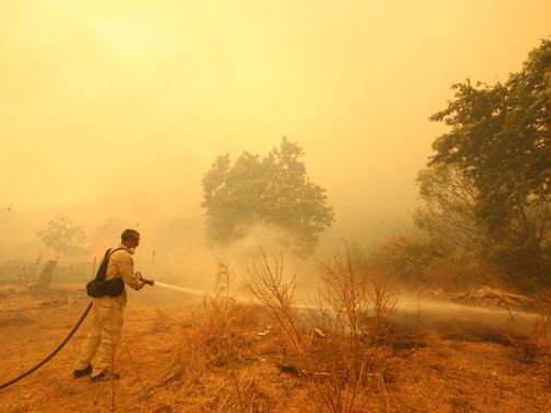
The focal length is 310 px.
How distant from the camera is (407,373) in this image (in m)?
4.86

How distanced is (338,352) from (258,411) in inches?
70.3

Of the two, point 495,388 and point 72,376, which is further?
point 72,376

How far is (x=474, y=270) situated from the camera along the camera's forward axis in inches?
544

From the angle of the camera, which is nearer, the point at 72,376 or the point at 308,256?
the point at 72,376

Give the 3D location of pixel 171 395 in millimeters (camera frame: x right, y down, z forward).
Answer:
(-1347, 2456, 4043)

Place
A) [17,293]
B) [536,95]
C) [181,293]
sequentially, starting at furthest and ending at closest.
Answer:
1. [181,293]
2. [17,293]
3. [536,95]

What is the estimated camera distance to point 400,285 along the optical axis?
15.9 meters

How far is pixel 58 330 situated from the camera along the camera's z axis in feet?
28.0

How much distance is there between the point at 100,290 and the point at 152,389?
1760mm

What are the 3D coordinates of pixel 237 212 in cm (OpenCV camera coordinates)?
(-309, 46, 2534)

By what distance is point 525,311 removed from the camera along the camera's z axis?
33.1 ft

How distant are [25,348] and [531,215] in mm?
21881

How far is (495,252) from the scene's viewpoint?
12.7 meters

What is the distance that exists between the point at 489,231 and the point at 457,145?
3.77 meters

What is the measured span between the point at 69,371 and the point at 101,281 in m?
1.72

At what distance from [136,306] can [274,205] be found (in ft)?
45.2

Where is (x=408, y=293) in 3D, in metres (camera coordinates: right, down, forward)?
(6.42, 4.21, 14.92)

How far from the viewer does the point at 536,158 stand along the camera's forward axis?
425 inches

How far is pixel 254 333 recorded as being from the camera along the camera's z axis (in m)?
7.42

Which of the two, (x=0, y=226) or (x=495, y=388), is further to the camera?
(x=0, y=226)

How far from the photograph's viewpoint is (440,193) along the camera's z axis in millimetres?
19740

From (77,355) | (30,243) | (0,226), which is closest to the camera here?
(77,355)
